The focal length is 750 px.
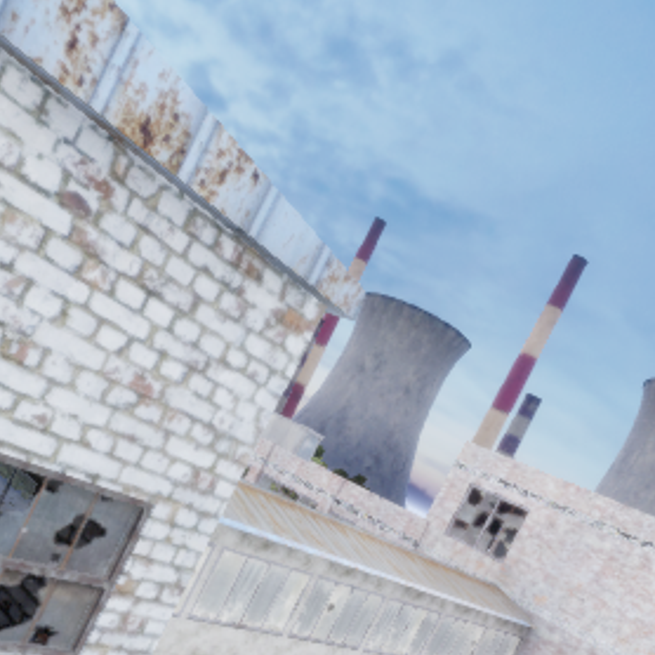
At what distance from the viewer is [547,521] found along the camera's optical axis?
26381mm

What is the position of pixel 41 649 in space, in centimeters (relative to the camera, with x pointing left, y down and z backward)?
(329, 366, -781)

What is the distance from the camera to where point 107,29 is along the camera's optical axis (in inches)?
264

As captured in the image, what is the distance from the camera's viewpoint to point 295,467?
110 feet

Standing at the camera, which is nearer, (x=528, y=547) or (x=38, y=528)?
(x=38, y=528)

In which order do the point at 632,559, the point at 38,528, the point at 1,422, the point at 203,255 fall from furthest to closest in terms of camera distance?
the point at 632,559 → the point at 38,528 → the point at 203,255 → the point at 1,422

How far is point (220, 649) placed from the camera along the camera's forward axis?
13853 mm

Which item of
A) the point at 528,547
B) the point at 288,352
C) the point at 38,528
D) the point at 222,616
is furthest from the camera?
the point at 528,547

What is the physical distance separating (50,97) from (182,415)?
3466 mm

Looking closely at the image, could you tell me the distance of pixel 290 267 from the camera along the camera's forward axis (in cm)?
882

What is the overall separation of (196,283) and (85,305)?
133cm

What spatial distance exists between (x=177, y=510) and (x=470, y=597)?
1519cm

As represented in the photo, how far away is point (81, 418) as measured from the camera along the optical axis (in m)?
7.57

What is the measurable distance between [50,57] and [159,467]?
421cm

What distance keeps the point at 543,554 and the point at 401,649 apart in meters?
5.91

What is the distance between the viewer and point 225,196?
795 centimetres

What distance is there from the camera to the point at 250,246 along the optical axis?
8.71 meters

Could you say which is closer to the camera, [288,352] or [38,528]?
[288,352]

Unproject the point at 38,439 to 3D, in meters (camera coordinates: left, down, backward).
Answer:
(2.90, 1.13, -7.26)

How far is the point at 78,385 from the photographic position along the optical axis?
748 centimetres

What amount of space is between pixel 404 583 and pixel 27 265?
13.6 metres

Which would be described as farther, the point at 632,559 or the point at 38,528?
the point at 632,559

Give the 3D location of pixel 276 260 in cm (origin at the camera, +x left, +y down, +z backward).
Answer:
(61, -66, -875)
